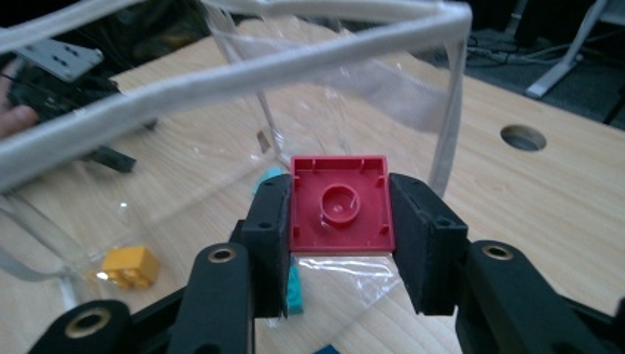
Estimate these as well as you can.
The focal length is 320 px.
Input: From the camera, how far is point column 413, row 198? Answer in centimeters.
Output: Depth: 8.5 centimeters.
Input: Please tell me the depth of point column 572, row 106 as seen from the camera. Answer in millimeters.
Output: It's about 1402 millimeters away.
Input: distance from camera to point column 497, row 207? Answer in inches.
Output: The camera is 12.3 inches from point column 497, row 207.
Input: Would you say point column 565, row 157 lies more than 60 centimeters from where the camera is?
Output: No
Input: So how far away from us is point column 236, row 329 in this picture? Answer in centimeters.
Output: The depth is 4.9 centimeters.
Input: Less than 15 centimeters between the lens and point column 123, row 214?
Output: No
